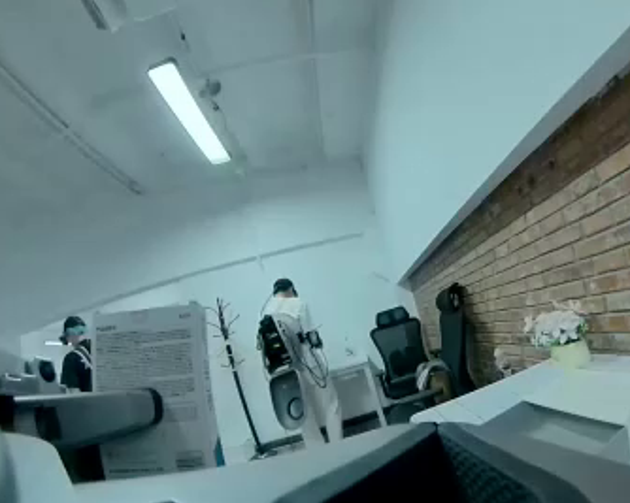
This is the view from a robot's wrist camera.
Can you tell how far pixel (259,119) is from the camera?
It's about 295.5 cm away.
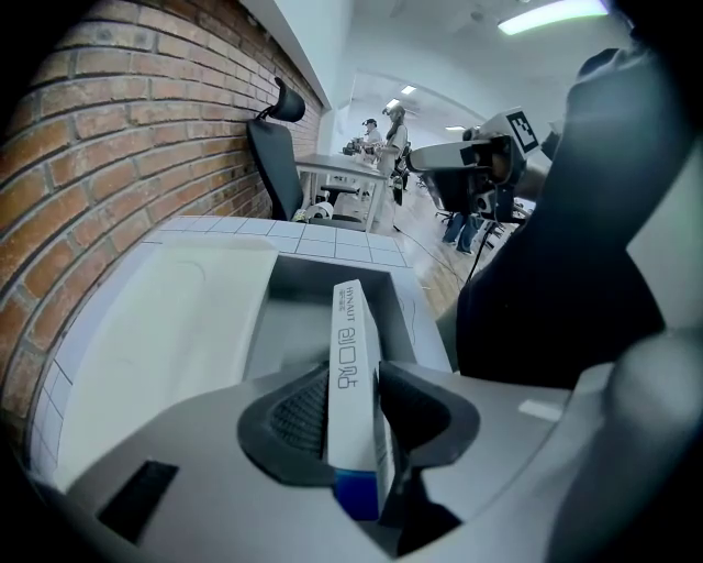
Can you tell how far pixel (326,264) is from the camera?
It's about 18.1 cm away.
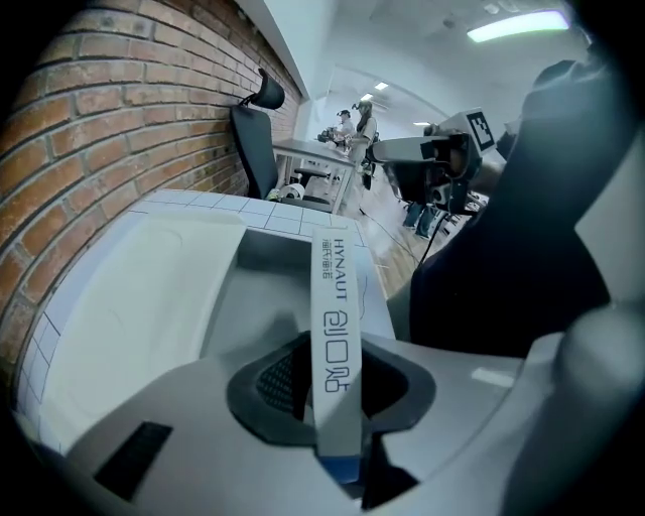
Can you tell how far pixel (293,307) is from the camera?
It's about 17.9 cm away.
